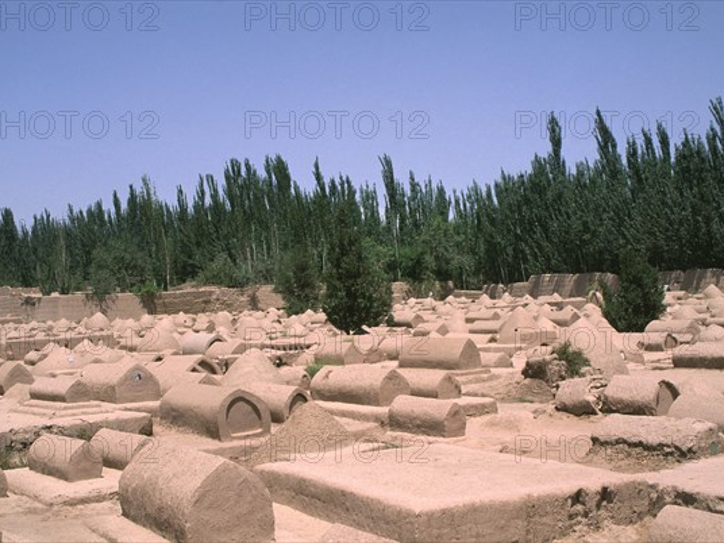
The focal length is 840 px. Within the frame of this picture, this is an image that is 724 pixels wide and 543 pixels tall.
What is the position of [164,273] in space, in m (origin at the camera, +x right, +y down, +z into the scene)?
(-11.52, 0.12, 49.18)

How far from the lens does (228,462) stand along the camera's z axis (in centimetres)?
492

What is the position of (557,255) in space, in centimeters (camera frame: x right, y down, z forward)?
(908, -72, 3897)

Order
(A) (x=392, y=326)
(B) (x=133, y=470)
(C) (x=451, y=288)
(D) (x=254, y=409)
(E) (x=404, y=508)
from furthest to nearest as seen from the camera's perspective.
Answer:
(C) (x=451, y=288) > (A) (x=392, y=326) > (D) (x=254, y=409) > (B) (x=133, y=470) > (E) (x=404, y=508)

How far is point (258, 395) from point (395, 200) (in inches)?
1678

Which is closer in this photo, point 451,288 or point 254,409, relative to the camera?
point 254,409

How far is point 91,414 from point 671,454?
620cm

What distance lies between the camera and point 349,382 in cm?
1036

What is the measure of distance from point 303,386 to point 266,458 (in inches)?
153

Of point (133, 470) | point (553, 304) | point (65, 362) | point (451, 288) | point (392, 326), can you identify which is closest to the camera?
point (133, 470)

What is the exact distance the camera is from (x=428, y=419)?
860 cm

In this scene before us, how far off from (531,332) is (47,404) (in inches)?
354

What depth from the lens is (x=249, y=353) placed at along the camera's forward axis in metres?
11.8

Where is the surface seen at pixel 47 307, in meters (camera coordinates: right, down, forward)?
(-14.56, 1.66, 39.26)

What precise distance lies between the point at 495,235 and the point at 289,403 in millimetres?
34641

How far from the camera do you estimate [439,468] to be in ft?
19.1

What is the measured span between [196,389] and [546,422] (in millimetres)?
3916

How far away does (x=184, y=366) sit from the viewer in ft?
38.1

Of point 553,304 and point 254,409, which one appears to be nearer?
point 254,409

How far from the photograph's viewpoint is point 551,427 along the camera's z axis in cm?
911

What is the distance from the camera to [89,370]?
10994 mm

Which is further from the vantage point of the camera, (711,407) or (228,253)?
(228,253)

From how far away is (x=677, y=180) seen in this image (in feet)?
113
